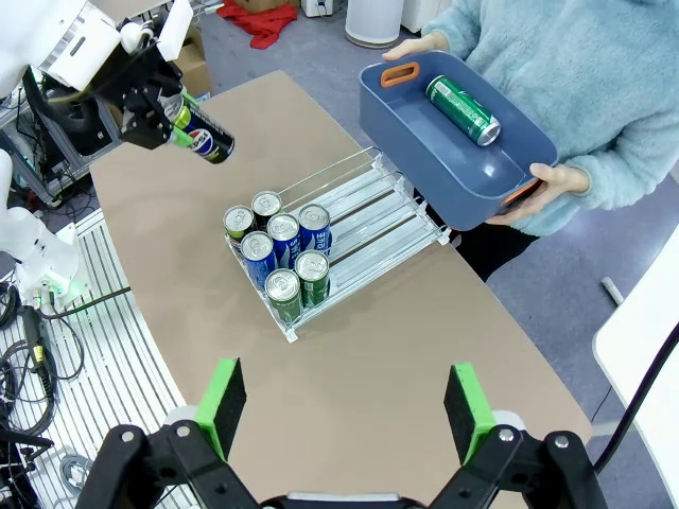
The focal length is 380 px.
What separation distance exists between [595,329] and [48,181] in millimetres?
3035

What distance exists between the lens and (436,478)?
56.6 centimetres

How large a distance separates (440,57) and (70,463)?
1.140 metres

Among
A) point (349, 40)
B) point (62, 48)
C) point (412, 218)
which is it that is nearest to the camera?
point (62, 48)

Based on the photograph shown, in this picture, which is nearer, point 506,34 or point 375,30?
point 506,34

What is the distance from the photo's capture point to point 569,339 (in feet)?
5.305

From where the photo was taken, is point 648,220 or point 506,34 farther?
point 648,220

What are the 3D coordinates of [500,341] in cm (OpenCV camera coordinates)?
(30.9, 14.9, 67.3)

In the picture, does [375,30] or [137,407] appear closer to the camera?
[137,407]

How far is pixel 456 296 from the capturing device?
0.710m

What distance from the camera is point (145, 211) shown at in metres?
0.770

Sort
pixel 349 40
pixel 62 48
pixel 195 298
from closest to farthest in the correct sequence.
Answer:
pixel 62 48
pixel 195 298
pixel 349 40

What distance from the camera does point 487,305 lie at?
70.3 centimetres

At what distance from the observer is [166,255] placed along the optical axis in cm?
72.7

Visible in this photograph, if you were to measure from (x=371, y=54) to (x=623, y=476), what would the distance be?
2.967 metres

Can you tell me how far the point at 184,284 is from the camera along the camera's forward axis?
70.2 cm

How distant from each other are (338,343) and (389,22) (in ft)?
7.799

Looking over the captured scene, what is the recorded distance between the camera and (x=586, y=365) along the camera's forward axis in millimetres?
1563

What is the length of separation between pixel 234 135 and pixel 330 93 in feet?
4.964

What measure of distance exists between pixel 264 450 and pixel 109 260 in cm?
63.3

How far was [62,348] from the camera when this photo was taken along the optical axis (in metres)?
0.752

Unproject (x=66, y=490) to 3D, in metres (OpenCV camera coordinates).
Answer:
(-0.627, 0.523, 0.601)

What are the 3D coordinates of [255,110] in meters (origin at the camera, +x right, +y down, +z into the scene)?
(-0.212, -0.392, 0.907)
